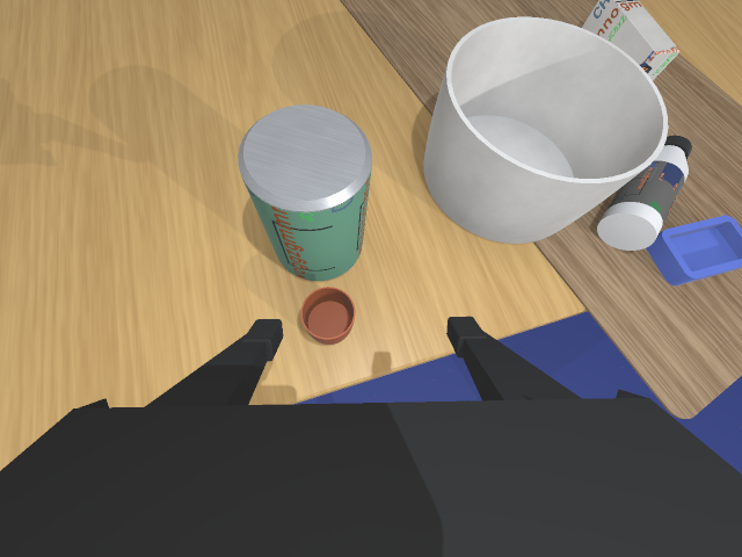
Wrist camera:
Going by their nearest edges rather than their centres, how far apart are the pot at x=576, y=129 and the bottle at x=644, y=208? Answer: About 16 millimetres.
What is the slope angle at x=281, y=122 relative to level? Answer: About 0°.
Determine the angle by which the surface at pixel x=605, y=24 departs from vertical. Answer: About 0°.
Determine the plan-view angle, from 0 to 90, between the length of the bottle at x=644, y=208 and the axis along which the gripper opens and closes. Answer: About 50°.
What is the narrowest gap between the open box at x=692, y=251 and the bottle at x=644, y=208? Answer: About 7 millimetres.
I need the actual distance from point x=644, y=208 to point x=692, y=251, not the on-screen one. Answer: About 83 millimetres.
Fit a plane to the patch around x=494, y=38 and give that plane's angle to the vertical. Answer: About 0°.
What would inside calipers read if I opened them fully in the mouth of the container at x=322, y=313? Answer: About 35 millimetres.
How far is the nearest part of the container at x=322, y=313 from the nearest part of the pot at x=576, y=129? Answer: About 121 millimetres.
